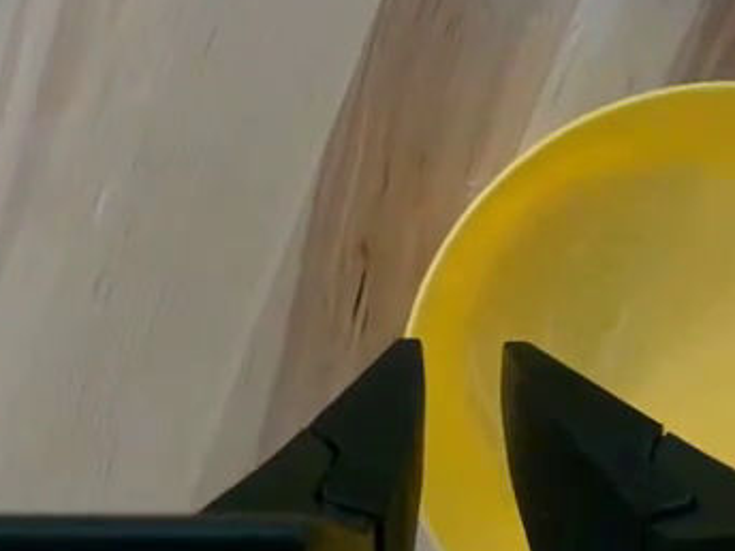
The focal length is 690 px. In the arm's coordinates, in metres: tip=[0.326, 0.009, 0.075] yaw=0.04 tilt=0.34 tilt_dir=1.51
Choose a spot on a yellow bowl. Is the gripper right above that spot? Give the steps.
Yellow bowl: pixel (729, 246)
Spot straight below the gripper: (437, 343)
Error right in the image ≈ 0.073 m
Error up in the image ≈ 0.022 m
Image right, in the arm's axes = (cos(yaw), sin(yaw)) = (cos(0.04), sin(0.04)) = (0.999, 0.040)
Image up, in the arm's axes = (-sin(yaw), cos(yaw)) = (-0.040, 0.999)
Move = error right · image right + error up · image up = 0.073 · (0.999, 0.040) + 0.022 · (-0.040, 0.999) = (0.072, 0.025) m
New position = tip + move = (0.326, 0.009) + (0.072, 0.025) = (0.398, 0.034) m
Distance to move = √(0.072² + 0.025²) = 0.076 m
Lined up (within 0.02 m)? 0.076 ≥ 0.02, so no
